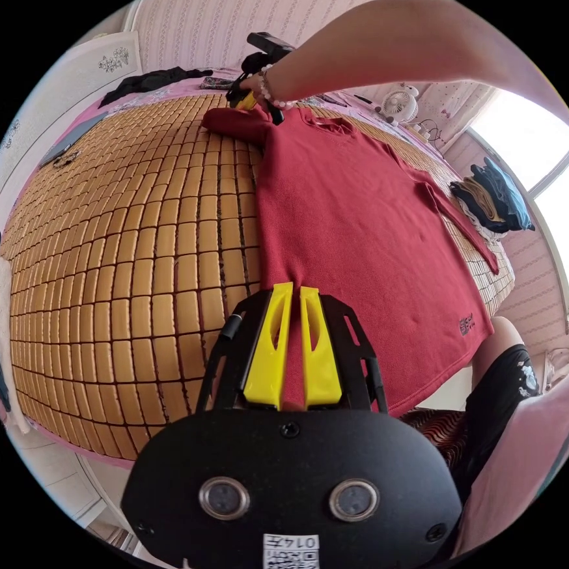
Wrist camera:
From this vantage point, how far off is pixel (302, 279)? Roughly is fine.
=> 19 cm
Is pixel (200, 325) at less than 12 cm from the camera?
=> nope
Work out how far pixel (302, 279) is from pixel (200, 325). Roughly is fine.
=> 11 cm
Say how far pixel (375, 219) is from pixel (153, 246). Roughly is fine.
=> 32 cm
What distance separates pixel (346, 355) from the camera? Roughly is fine.
=> 7 cm
how far away is pixel (419, 185) from the camera in this shot
Roughly is fine.
=> 39 cm
